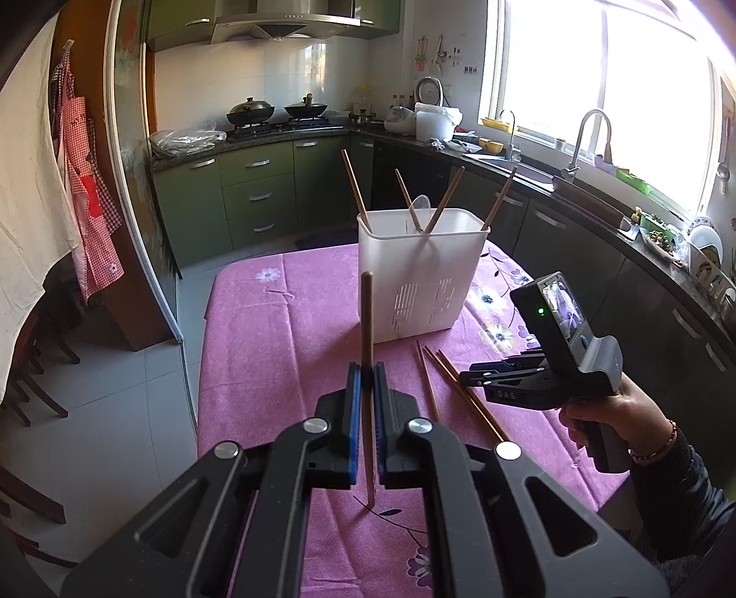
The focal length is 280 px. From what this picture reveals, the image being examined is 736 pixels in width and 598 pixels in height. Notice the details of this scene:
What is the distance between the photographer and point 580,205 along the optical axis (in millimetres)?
718

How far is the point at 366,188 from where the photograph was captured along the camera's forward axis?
1722 millimetres

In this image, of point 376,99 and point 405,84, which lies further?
point 376,99

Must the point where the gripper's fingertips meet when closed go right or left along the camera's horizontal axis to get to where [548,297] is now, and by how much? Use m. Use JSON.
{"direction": "right", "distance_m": 0.149}

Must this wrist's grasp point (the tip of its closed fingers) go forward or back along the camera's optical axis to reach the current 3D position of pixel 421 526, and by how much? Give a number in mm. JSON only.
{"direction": "forward", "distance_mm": 65}

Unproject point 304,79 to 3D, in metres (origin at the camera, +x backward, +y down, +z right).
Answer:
(-1.674, -1.733, -0.469)

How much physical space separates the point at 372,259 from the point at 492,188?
921 mm

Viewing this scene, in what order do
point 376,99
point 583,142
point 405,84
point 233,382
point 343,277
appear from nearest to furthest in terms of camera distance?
point 233,382, point 343,277, point 583,142, point 405,84, point 376,99

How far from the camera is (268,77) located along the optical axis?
1514mm

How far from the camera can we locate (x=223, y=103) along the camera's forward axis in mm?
1459

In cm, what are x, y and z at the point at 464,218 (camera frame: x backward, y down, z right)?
(-32.9, -10.4, 12.5)

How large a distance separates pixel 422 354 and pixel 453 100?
1.843m

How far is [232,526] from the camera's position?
0.149 feet

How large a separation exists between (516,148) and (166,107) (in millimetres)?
2253

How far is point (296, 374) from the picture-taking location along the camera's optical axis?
32.5 cm

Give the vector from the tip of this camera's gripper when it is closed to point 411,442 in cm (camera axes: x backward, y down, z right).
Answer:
(5.4, 0.7, 1.4)

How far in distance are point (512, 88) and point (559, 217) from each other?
114.0 cm

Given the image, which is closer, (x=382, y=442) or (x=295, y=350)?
(x=382, y=442)

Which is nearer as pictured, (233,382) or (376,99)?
(233,382)

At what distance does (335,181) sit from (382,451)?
1967mm

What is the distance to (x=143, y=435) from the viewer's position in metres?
0.813

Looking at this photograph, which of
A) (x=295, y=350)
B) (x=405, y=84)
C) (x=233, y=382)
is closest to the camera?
(x=233, y=382)

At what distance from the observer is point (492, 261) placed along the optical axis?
0.546 m

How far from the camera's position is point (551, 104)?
3.386ft

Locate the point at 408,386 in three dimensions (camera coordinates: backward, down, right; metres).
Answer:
(-0.319, 0.100, 0.051)

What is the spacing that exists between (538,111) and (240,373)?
1847 mm

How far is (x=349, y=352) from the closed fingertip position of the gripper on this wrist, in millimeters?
228
